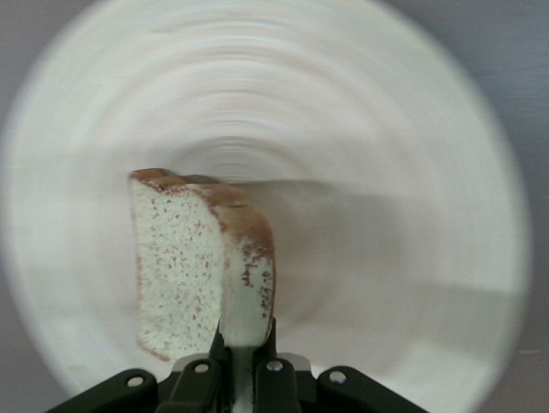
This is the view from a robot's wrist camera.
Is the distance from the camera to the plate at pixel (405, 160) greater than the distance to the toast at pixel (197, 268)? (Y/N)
Y

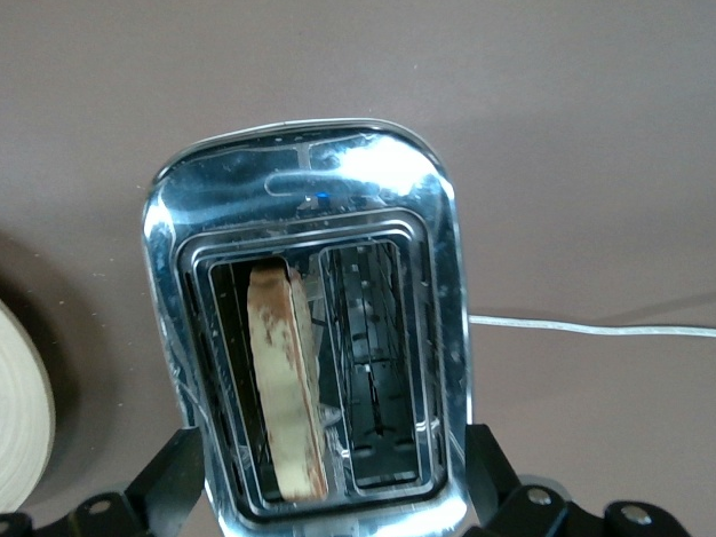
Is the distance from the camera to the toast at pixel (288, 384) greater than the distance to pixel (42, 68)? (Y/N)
N

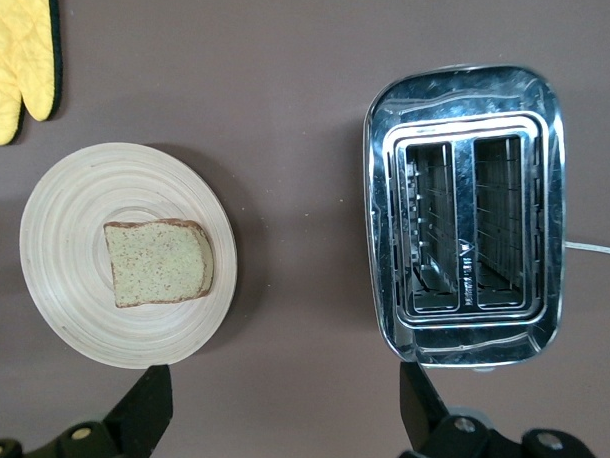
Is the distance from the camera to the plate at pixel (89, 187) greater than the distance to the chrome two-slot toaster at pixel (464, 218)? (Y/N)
Y

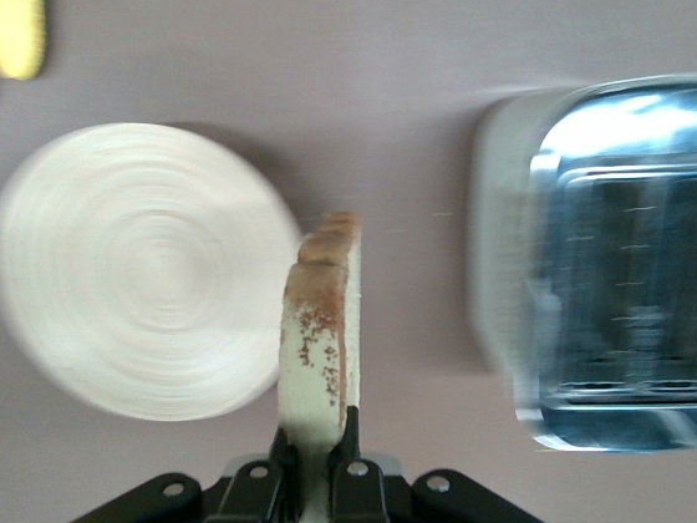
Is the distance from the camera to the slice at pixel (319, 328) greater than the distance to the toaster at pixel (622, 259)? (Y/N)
N

